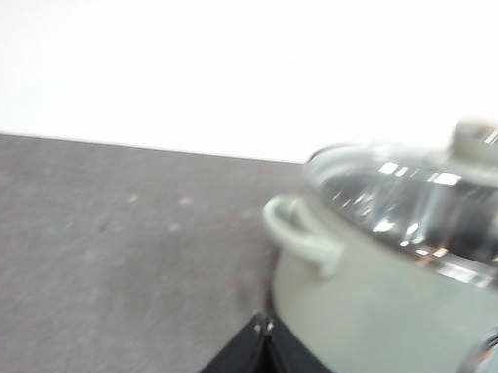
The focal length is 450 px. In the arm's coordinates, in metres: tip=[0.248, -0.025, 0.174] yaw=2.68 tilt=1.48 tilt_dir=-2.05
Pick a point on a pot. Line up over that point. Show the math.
Pot: at (405, 327)
Going straight down, the gripper lands: below the image
Error right in the image ≈ 0.097 m
Error up in the image ≈ 0.112 m
Image right, in the arm's axes = (cos(yaw), sin(yaw)) = (cos(2.68), sin(2.68)) = (-0.895, 0.445)
Image up, in the arm's axes = (-sin(yaw), cos(yaw)) = (-0.445, -0.895)
Move = error right × image right + error up × image up = 0.097 × (-0.895, 0.445) + 0.112 × (-0.445, -0.895) = (-0.137, -0.057) m
Goal = tip + move = (0.248, -0.025) + (-0.137, -0.057) = (0.111, -0.082) m
Length of the move = √((-0.137)² + (-0.057)²) = 0.148 m
Lined up already (within 0.02 m)? 0.148 ≥ 0.02, so no
